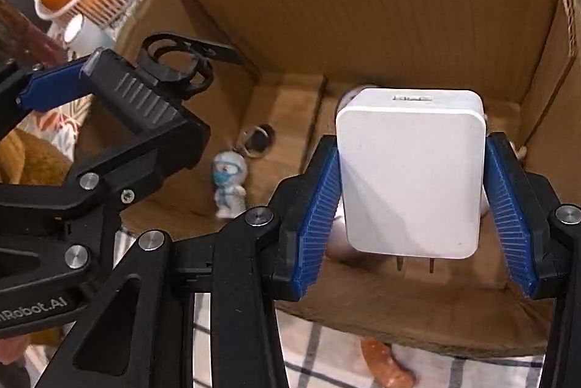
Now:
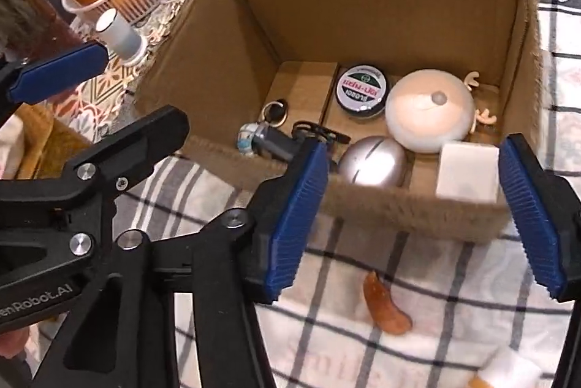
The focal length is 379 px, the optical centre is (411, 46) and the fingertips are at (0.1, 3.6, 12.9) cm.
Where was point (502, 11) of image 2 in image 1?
[533, 22]
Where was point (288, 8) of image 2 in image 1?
[256, 16]
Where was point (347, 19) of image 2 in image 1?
[331, 29]
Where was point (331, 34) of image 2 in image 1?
[316, 41]
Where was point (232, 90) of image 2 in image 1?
[201, 114]
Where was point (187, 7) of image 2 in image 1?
[132, 24]
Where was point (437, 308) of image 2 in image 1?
[444, 365]
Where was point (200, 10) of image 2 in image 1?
[148, 24]
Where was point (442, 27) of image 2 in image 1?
[453, 40]
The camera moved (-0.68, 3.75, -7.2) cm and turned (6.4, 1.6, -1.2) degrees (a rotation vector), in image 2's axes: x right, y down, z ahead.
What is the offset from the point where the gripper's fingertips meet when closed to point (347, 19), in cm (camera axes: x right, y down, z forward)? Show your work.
Same point in image 1: (331, 29)
Lens distortion: small
Without the rotation = (331, 29) rotated by (-6.4, -1.6, 1.2) degrees = (320, 70)
Shift in y = 70 − 19 = 51 px
Pixels from centre = 70 − 46 = 24 px
Depth = (focal length × move down − pixels from centre × move ahead) ÷ shift = (379 × 3.75 − 24 × (-7.2)) ÷ 51 = (1421.25 − (-172.8)) ÷ 51 = 1594.05 ÷ 51 = 31.3 cm
Right of the camera = (x − centre x) × depth ÷ focal length = (347 − 411) × 31.3 ÷ 379 = -5.3 cm
Down from the camera = (y − centre y) × depth ÷ focal length = (19 − 46) × 31.3 ÷ 379 = -2.2 cm
From the fingertips = (right, down, depth) − fingertips = (-5.3, -2.2, 31.3) − (0.1, 3.6, 12.9) = (-5.4, -5.8, 18.4) cm
Between the fingers? no
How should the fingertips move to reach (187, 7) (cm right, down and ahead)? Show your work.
Same point in image 1: (132, 24)
Lens distortion: too large to triangulate
Depth by eye ≈ 23.5 cm
Right of the camera ≈ -16.0 cm
Down from the camera ≈ -2.8 cm
From the fingertips = (right, down, depth) − fingertips = (-16.0, -2.8, 23.5) − (0.1, 3.6, 12.9) = (-16.1, -6.4, 10.6) cm
Between the fingers? no
